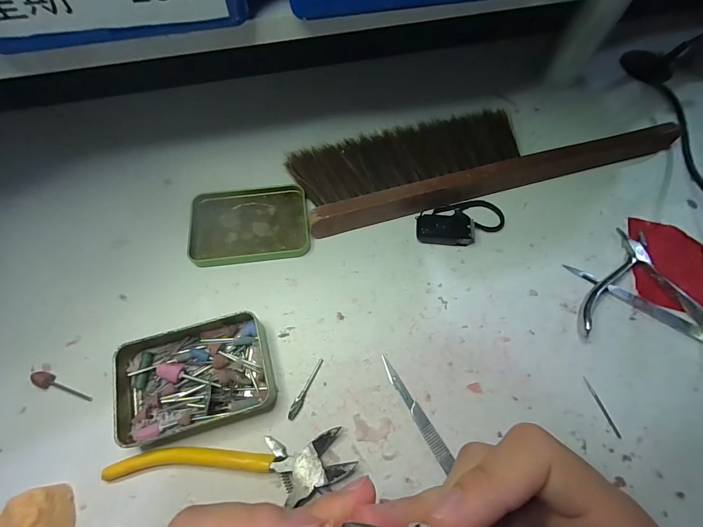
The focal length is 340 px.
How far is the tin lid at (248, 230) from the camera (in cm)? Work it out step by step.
Edge pixels: (189, 234), (308, 223)
Real span across the line of sight ≈ 10.4 cm
Span in the image = √((308 − 189)² + (234 − 223)²) = 120 px
Depth = focal length × real span / span in the image = 340 × 10.4 / 120 = 29.5 cm
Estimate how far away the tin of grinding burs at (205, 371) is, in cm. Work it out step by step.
Edge pixels: (114, 402), (271, 358)
Real span across the line of sight ≈ 11.1 cm
Span in the image = √((271 − 114)² + (402 − 358)²) = 163 px
Depth = focal length × real span / span in the image = 340 × 11.1 / 163 = 23.2 cm
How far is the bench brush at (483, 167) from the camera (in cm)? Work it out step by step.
Edge pixels: (310, 215), (676, 124)
Real span across the line of sight ≈ 35.5 cm
Span in the image = √((676 − 310)² + (215 − 124)²) = 377 px
Depth = focal length × real span / span in the image = 340 × 35.5 / 377 = 32.0 cm
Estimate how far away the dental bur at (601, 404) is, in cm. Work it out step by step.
Edge pixels: (583, 376), (621, 438)
Real span across the line of sight ≈ 5.0 cm
Span in the image = √((621 − 583)² + (438 − 376)²) = 73 px
Depth = focal length × real span / span in the image = 340 × 5.0 / 73 = 23.3 cm
